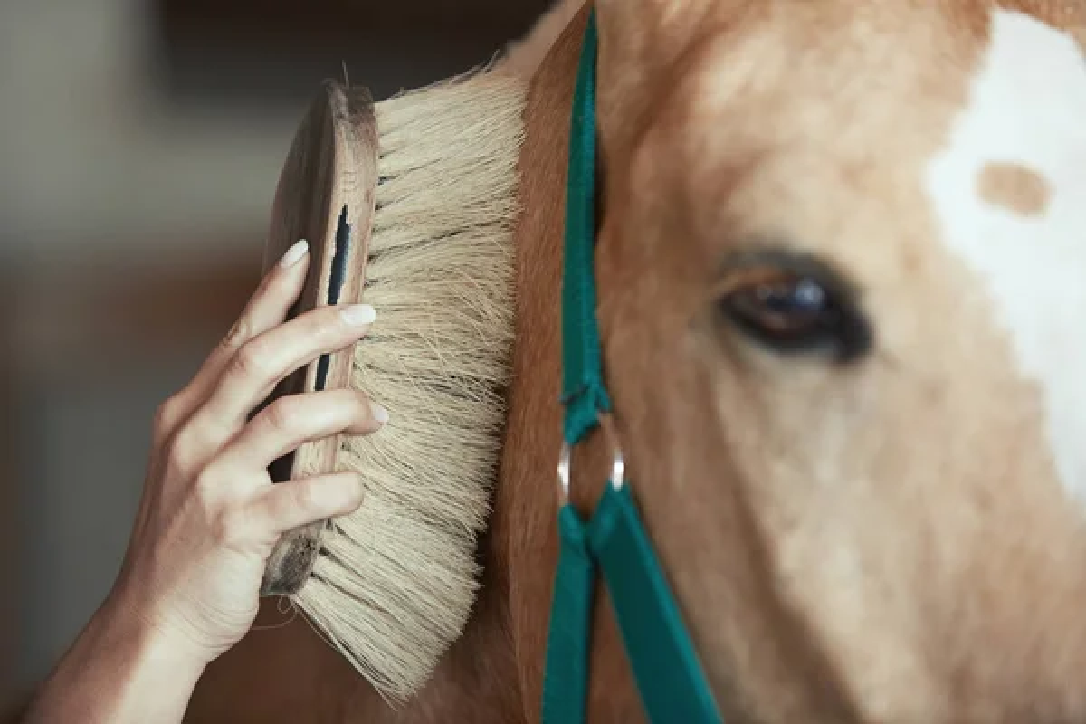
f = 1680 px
Operator: Looking at the grooming brush, how wide is it? [metres] Answer in JSON.
Robot: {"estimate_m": 0.10}
Operator: How long does the grooming brush measure from end to end? [metres] Answer in JSON.
Robot: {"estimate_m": 0.26}
Operator: depth of the grooming brush
[metres] Answer in JSON.
Robot: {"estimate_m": 0.72}
